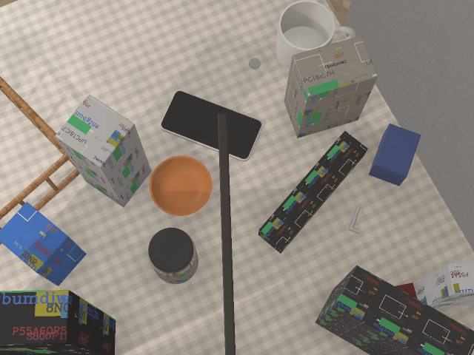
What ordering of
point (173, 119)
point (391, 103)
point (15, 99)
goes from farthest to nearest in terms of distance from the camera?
point (391, 103), point (173, 119), point (15, 99)

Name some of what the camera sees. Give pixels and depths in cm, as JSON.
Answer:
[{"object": "bowl", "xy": [181, 186], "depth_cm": 108.6}]

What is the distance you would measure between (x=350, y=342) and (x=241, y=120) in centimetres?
37.1

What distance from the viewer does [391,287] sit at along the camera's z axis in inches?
32.96

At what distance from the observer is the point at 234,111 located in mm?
1117

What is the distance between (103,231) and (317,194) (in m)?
0.323

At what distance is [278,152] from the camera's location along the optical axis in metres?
1.107

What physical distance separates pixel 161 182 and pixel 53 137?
0.172m

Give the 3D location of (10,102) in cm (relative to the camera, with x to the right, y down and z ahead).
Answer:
(-35.7, -11.9, 112.8)

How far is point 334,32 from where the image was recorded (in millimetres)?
1094

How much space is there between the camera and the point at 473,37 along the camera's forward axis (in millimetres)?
1340

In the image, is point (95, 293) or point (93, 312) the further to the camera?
point (95, 293)

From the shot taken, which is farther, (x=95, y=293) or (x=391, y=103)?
(x=391, y=103)

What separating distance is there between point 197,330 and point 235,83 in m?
0.392

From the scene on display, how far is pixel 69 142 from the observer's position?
89.5cm

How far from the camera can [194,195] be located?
1.081 meters

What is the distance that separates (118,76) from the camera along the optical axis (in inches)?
44.96

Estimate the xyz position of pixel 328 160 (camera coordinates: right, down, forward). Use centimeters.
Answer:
(13.6, -2.5, 106.4)
